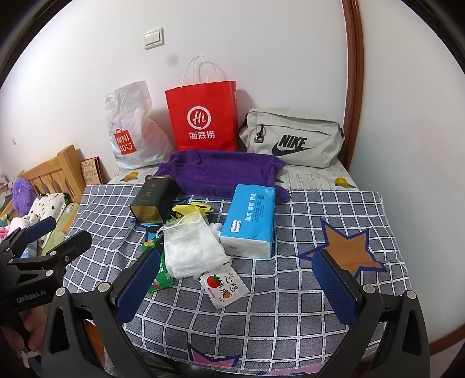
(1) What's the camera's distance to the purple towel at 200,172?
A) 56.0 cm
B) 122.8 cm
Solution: A) 56.0 cm
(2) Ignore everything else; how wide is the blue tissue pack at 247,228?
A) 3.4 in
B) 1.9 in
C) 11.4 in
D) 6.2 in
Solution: A) 3.4 in
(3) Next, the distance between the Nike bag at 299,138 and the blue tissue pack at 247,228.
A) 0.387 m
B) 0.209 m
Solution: A) 0.387 m
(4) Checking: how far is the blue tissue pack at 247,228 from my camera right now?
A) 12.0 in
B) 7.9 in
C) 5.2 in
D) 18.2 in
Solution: A) 12.0 in
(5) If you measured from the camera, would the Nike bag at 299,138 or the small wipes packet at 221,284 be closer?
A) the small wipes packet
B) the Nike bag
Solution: A) the small wipes packet
